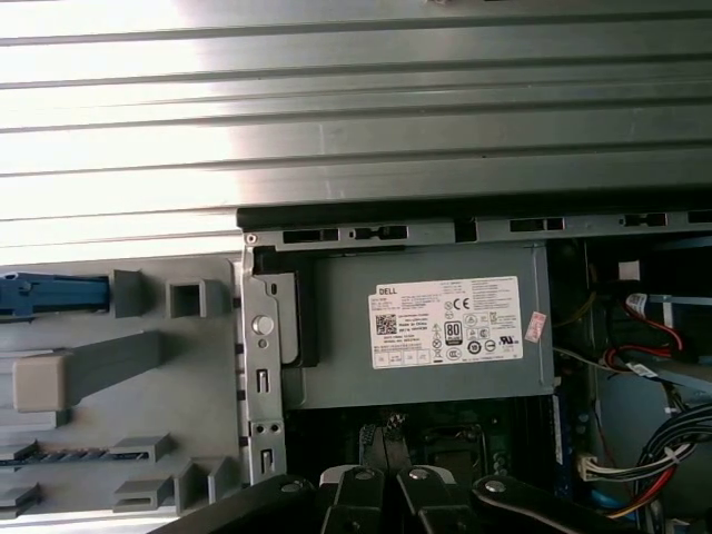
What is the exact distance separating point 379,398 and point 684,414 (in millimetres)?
249

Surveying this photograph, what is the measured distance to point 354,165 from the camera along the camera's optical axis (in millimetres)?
383

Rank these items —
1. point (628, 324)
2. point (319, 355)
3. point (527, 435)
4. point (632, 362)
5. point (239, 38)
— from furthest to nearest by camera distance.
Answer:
point (239, 38) > point (527, 435) > point (628, 324) > point (632, 362) > point (319, 355)

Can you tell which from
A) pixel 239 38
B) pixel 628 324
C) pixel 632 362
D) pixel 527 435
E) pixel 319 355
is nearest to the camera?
pixel 319 355

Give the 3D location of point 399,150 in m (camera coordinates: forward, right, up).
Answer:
(0.384, 0.038, 0.106)

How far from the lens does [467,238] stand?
216 mm

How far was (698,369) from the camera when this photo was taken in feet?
0.904

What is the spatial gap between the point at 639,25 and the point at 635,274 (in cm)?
29.8

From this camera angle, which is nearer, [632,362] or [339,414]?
[632,362]

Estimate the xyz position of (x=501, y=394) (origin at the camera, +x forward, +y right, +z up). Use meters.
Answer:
(0.223, 0.074, -0.062)

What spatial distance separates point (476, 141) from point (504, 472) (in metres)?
0.280

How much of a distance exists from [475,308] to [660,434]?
0.704 ft

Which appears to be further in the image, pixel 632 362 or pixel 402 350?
pixel 632 362

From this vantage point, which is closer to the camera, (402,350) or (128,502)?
(402,350)

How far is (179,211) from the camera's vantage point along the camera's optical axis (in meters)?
0.378

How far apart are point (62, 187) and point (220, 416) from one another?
24.0cm

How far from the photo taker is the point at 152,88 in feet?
1.249

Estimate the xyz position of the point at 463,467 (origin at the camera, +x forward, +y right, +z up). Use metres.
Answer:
(0.355, 0.087, -0.159)

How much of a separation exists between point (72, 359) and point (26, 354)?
0.163 m

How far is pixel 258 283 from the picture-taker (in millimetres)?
209

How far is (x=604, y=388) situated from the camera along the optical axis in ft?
1.206

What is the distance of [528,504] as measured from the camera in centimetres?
9.3

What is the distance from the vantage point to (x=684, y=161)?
1.270 ft
